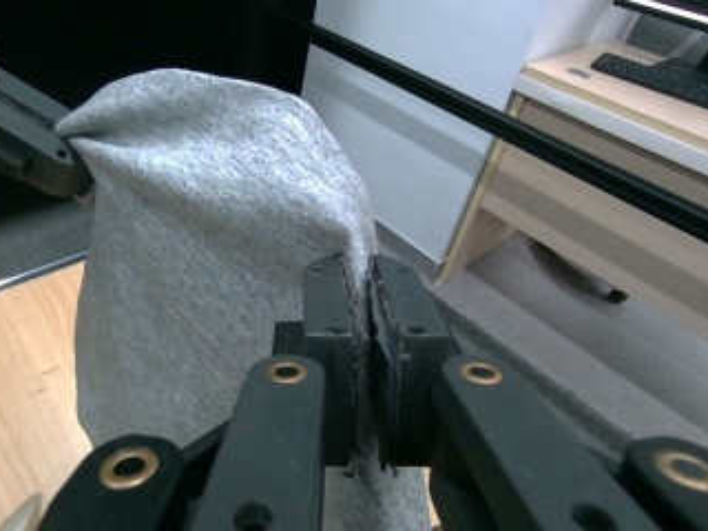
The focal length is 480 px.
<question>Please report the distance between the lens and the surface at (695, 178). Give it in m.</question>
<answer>1.075 m</answer>
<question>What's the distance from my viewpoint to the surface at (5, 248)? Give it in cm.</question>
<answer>138.2 cm</answer>
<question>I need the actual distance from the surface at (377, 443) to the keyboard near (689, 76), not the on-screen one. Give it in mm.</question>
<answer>1583 mm</answer>
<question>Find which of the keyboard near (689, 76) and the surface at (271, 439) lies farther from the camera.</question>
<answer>The keyboard near (689, 76)</answer>
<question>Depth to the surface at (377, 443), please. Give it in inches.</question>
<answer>3.6 in</answer>
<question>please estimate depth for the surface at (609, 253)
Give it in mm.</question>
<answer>1285 mm</answer>
